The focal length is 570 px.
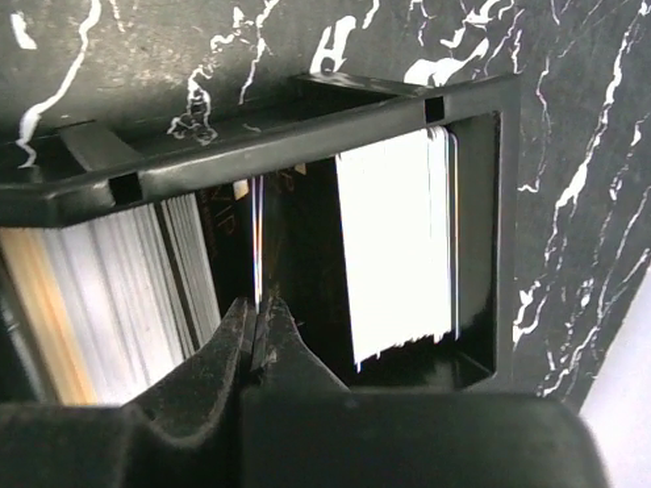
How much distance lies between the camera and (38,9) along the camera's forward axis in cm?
17.3

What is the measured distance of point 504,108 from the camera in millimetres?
182

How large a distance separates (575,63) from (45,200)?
27.5 cm

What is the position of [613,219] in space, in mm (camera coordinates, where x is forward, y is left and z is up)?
(362, -177, 15)

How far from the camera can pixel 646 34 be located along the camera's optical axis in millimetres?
321

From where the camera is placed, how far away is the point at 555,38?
0.288m

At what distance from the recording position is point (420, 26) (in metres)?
0.247

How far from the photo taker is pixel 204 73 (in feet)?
0.676

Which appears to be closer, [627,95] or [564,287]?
[627,95]

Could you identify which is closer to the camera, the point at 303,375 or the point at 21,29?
the point at 303,375

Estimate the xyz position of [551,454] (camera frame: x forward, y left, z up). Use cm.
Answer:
(3.2, -1.2, -1.2)

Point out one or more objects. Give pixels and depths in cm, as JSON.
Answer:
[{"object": "black tray", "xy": [255, 158], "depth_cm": 14.2}]

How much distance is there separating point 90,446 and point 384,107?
0.140 metres

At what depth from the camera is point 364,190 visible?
7.43 inches

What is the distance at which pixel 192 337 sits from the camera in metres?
0.194

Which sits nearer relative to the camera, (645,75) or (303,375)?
(303,375)

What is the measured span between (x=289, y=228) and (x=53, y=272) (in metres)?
0.083

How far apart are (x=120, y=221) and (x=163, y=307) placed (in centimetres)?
3.4
